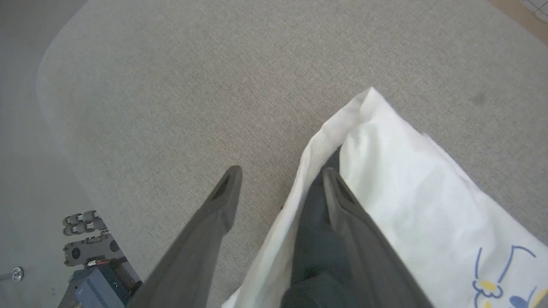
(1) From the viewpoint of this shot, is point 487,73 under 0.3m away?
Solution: Yes
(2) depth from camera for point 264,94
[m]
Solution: 0.189m
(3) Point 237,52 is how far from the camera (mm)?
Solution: 201mm
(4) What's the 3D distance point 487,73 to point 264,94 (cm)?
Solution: 19.5cm
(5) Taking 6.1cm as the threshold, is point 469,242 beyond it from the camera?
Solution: Yes
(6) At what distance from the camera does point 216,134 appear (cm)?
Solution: 18.8cm
